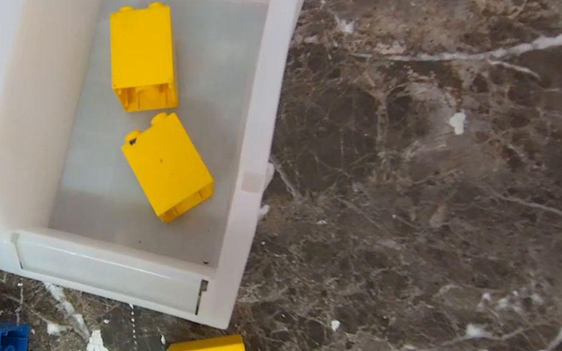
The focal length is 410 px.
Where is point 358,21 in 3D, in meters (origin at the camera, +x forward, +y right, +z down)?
(0.262, 0.037, -0.079)

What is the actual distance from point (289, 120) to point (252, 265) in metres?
0.079

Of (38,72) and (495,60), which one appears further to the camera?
(495,60)

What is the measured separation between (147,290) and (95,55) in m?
0.139

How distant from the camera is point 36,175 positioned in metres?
0.186

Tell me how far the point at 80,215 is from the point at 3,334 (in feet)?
0.237

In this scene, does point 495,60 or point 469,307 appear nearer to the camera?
point 469,307

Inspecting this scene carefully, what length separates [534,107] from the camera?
0.863 ft

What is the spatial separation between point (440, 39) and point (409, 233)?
101 millimetres

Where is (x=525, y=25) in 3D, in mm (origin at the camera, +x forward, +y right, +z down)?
(272, 120, -71)

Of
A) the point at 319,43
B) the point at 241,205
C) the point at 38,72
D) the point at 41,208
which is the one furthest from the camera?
the point at 319,43

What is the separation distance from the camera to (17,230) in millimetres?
167

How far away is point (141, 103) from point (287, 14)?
0.098 m

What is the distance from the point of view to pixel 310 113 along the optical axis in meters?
0.247

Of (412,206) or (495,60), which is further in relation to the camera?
(495,60)

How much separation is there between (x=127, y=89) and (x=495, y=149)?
194 mm

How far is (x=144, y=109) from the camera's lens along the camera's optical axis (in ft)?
0.758

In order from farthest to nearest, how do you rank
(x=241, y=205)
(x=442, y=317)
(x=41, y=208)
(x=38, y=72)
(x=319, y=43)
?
(x=319, y=43) → (x=442, y=317) → (x=41, y=208) → (x=38, y=72) → (x=241, y=205)

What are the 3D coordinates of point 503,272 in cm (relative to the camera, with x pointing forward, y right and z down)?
(24.2, 10.5, 4.7)

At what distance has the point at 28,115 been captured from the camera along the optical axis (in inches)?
6.68

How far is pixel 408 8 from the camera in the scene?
0.267 metres

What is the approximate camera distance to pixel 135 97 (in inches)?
8.57

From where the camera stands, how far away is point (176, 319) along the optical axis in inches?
8.38
